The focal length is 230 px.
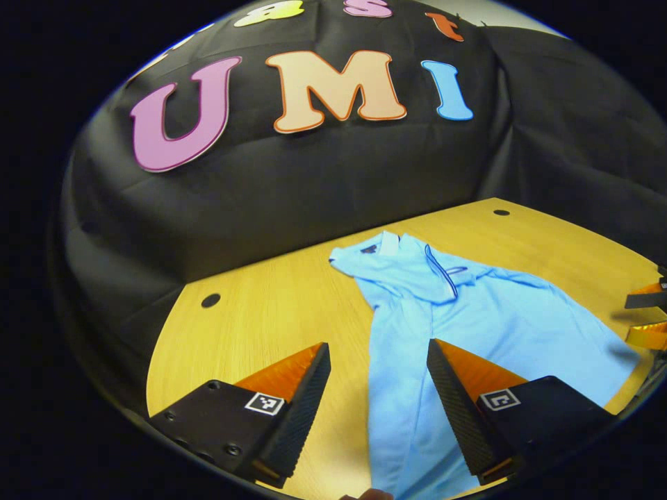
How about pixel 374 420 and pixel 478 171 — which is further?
pixel 478 171

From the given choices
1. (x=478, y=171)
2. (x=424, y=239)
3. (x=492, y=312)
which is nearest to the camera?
(x=492, y=312)

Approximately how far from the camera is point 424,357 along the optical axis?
0.212 m

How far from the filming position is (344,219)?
1.899ft

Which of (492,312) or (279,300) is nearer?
(492,312)

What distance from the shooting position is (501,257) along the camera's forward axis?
13.45 inches

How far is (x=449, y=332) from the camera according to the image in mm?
232

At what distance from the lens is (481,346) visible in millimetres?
197

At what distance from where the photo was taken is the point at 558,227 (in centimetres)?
35.4

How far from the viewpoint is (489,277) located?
11.57 inches

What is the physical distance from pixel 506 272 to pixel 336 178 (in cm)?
43.7

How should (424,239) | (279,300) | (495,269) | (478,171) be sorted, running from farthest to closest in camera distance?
1. (478,171)
2. (424,239)
3. (279,300)
4. (495,269)

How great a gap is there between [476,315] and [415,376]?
12.8 centimetres

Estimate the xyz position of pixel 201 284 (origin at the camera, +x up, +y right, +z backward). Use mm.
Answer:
(-103, -379, -542)

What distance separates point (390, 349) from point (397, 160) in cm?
51.0

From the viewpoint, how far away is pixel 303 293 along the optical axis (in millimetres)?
399

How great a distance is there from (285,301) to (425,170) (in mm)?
525

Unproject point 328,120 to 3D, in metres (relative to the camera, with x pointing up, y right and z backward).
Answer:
(0.344, -0.028, -0.443)

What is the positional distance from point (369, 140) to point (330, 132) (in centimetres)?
10.1

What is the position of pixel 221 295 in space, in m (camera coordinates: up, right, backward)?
(-0.116, -0.267, -0.465)

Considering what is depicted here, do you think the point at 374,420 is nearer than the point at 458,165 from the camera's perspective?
Yes

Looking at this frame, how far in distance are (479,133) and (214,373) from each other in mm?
962

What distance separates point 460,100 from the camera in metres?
0.450
